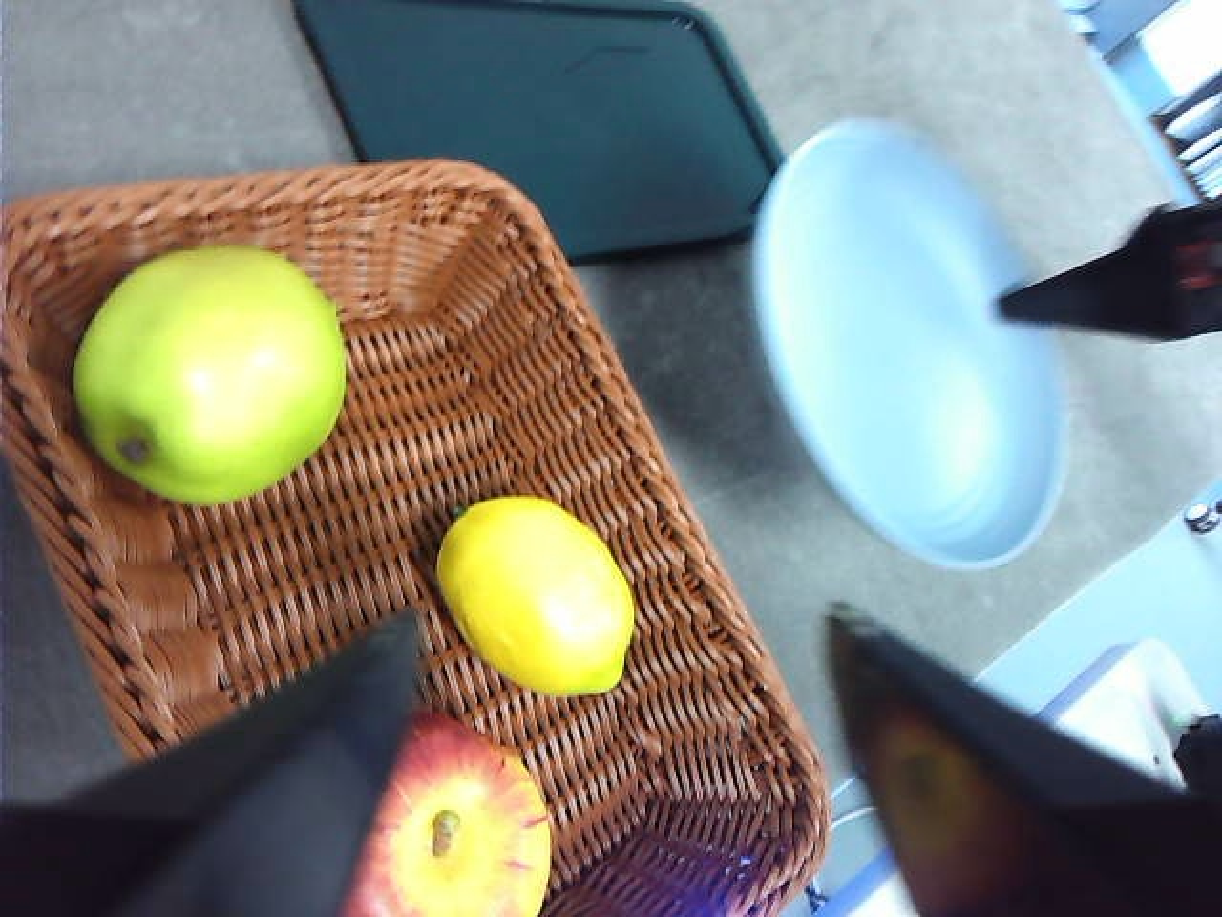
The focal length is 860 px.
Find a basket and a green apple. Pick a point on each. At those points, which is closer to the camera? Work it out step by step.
Basket: at (631, 499), depth ≈ 33.2 cm
Green apple: at (210, 373), depth ≈ 24.3 cm
Depths: 24.3 < 33.2
Closer to the camera: green apple
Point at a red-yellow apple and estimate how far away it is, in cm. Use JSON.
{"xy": [449, 833], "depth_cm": 22.8}
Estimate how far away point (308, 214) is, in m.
0.307
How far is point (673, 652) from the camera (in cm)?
33.0
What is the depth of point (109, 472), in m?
0.258
